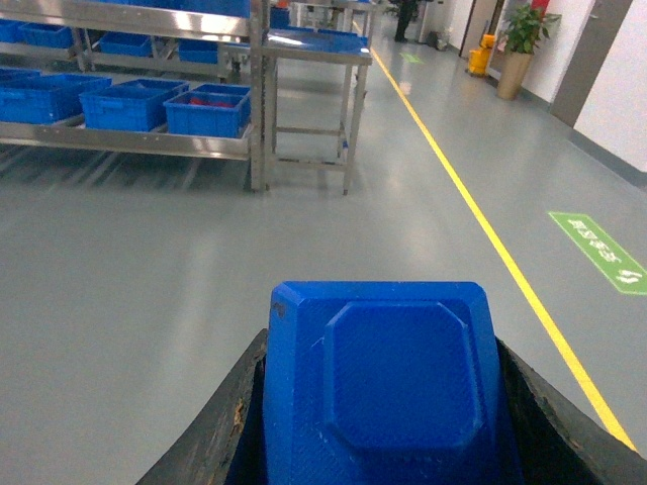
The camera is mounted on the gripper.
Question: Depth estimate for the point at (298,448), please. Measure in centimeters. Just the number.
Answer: 7

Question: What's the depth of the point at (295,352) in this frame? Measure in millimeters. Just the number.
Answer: 72

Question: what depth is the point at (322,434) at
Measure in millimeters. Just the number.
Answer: 68

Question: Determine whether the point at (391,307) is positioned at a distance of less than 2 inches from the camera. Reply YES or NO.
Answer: NO

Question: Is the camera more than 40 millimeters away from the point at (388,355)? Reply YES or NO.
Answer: YES

